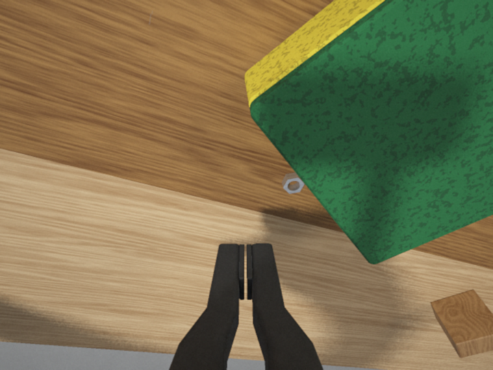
Query: What's the along-axis gap between the gripper tips and the nut in inches? Just the number.
Result: 1.8
Query: Is the gripper to the left of the surface at [455, 40] in the image? Answer yes or no.
Result: yes
Query: In gripper-forward terms, how far away is the sponge at [386, 116] from the tips in inches? Just the number.
Result: 0.4
Query: Is the cube at [465, 323] right of the gripper or left of it?
Result: right
Query: What lateral offset do the fingertips have to make up to be aligned with the nut in inches? Just the number. Positive means left.
Result: -1.0
Query: Is the surface at [436, 260] positioned less than 4.9 inches from the arm's fingertips? Answer yes or no.
Result: no
Query: The sponge at [386, 116], left or right of the fingertips, and how much in inches? Just the number. Positive means left.
Result: -1.7
